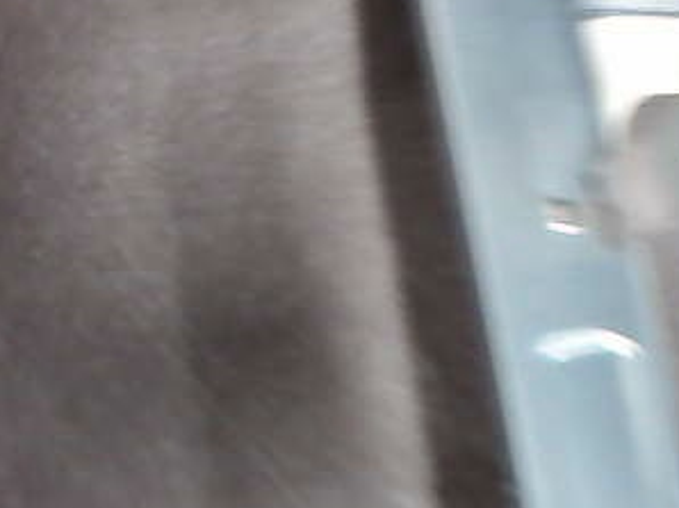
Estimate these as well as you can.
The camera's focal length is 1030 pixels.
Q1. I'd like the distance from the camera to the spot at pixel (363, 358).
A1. approximately 19.7 cm

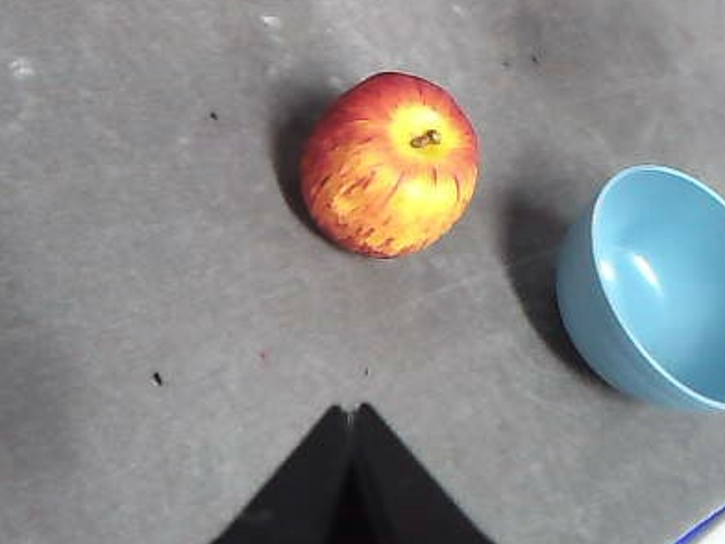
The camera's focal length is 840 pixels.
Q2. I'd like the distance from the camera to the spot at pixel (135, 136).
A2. approximately 34.9 cm

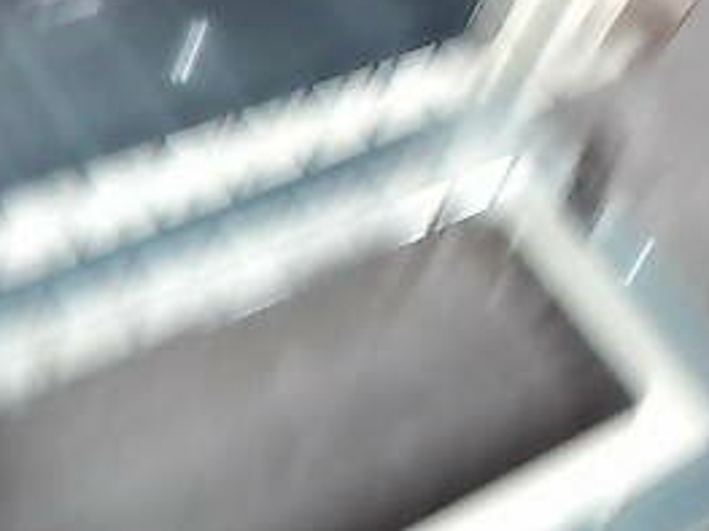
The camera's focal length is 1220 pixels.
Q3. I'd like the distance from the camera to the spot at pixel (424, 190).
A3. approximately 44.0 cm

